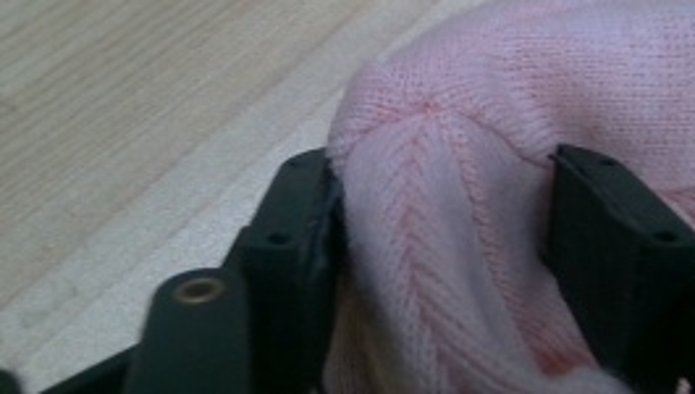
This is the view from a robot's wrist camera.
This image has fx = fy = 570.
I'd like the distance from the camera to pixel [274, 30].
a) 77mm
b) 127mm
b) 127mm

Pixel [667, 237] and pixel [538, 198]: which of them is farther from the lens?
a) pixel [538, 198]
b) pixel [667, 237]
a) pixel [538, 198]

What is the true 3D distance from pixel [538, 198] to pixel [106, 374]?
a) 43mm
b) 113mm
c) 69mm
c) 69mm

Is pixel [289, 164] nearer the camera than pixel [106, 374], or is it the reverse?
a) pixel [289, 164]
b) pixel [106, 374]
b) pixel [106, 374]

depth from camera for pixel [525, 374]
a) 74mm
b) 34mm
a) 74mm

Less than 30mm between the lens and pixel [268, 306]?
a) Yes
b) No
b) No

